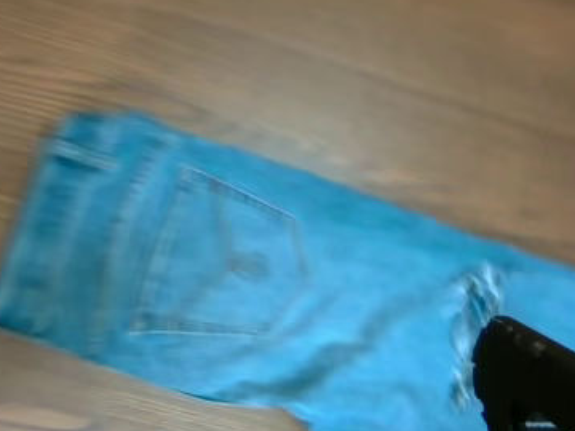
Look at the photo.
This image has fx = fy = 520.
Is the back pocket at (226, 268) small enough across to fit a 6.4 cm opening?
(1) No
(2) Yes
1
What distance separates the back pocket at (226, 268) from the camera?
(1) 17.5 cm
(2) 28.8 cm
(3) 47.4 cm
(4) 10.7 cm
3
